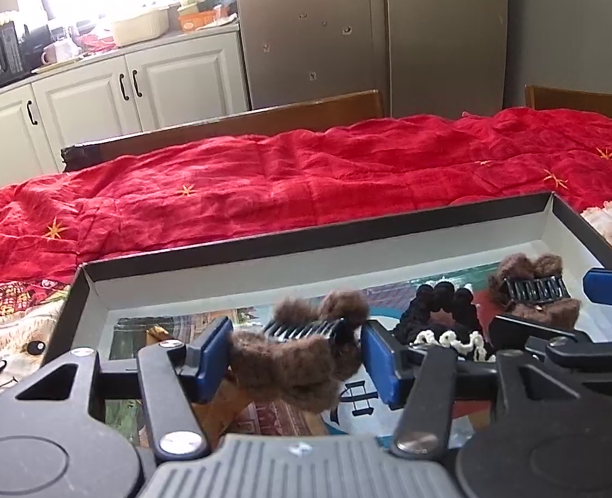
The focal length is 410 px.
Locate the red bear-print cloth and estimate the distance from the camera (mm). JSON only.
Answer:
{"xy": [306, 176], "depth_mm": 361}

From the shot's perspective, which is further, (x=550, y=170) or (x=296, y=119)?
(x=296, y=119)

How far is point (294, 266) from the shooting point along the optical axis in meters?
0.239

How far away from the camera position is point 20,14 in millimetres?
1236

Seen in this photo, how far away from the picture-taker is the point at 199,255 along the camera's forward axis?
0.232m

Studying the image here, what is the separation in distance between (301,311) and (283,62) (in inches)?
44.95

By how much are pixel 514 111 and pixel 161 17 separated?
1.478 m

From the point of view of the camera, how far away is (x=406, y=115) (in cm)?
127.4

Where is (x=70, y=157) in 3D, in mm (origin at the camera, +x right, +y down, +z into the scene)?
(-329, -124, 488)

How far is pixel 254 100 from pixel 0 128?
1.215m

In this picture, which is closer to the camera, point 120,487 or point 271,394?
point 120,487

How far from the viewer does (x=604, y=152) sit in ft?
1.189

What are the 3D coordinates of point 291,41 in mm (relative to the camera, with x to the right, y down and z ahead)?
(-41, -617, 1095)

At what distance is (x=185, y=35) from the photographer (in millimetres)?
1335

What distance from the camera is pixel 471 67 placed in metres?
1.206

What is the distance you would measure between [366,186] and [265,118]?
0.257 m

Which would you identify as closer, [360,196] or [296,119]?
[360,196]

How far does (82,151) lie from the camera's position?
1.611 ft

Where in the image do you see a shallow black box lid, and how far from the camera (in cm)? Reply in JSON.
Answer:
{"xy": [321, 231], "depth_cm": 23.7}
